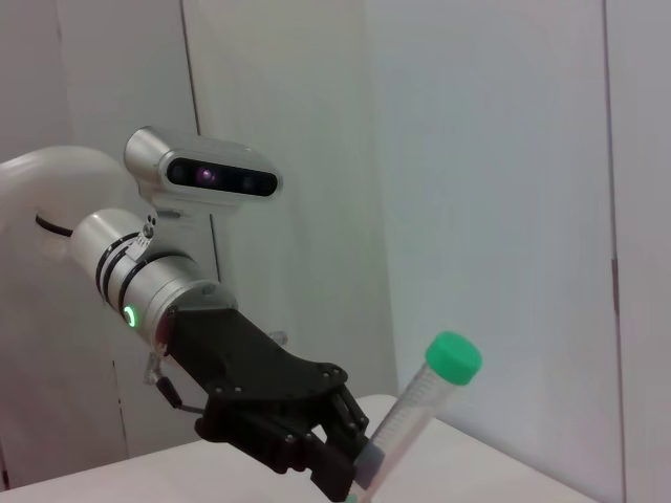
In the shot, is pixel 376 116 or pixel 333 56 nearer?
pixel 376 116

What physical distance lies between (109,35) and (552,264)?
1387 millimetres

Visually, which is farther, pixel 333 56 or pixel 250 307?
pixel 250 307

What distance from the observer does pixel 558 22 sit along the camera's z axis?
22.40 inches

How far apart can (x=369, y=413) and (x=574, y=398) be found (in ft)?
1.072

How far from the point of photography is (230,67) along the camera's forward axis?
1474 millimetres

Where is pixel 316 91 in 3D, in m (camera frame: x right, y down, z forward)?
(-0.049, -0.297, 1.165)

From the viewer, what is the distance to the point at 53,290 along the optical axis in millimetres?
1617

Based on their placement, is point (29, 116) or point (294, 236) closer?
point (294, 236)

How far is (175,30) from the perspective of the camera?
1659 mm

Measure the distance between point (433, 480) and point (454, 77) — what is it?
0.435m

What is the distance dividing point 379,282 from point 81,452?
1066 mm

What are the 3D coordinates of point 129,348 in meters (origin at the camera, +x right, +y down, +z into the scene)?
(-0.560, 0.250, 1.678)

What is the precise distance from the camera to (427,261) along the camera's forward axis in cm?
79.8

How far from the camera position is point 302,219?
1292 millimetres

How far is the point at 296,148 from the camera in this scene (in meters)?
1.266

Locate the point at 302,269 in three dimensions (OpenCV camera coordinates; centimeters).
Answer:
(-8.5, 3.4, 132.6)

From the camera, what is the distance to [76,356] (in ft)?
5.409

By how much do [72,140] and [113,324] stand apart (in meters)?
0.477

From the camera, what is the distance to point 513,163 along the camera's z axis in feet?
2.106

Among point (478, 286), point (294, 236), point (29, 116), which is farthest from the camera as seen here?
point (29, 116)

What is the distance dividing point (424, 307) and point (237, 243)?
0.873 meters

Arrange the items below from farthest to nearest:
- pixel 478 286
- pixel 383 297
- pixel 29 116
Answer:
pixel 29 116
pixel 383 297
pixel 478 286
